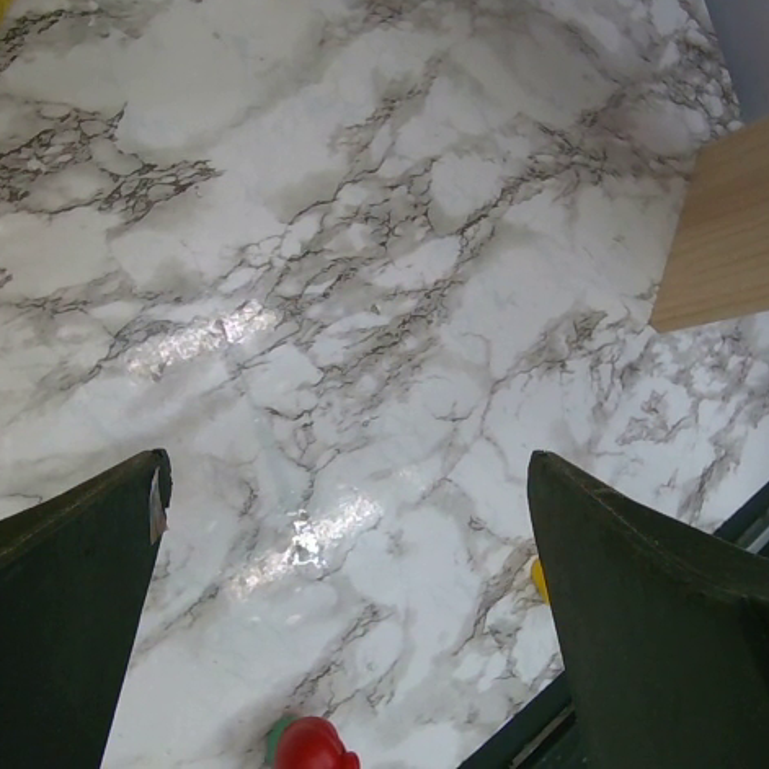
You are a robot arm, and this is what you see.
- Euclidean distance to the red toy at (309,743) from fingertips (cm): 21.3
